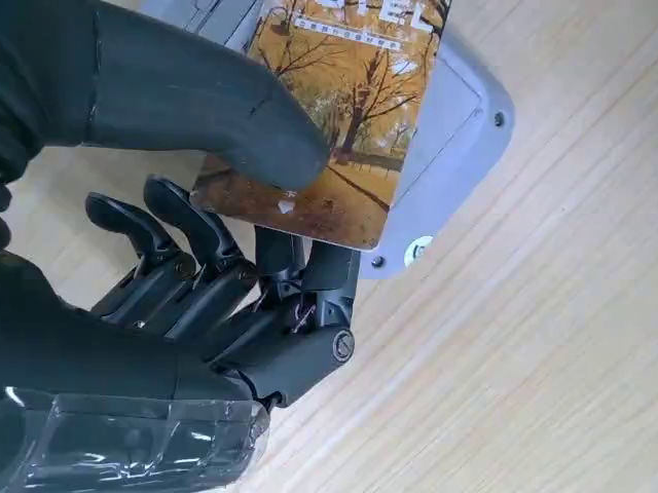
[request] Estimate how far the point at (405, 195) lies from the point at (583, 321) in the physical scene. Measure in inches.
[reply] As the crow flies, the point at (583, 321) to the point at (405, 195) is 4.3 inches.
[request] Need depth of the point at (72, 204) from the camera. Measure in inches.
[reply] The range from the camera to the point at (72, 204) is 6.9 inches.
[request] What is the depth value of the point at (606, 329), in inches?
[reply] The picture puts the point at (606, 329) at a depth of 8.3 inches.
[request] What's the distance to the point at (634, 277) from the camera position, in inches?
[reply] The range from the camera to the point at (634, 277) is 8.1 inches.
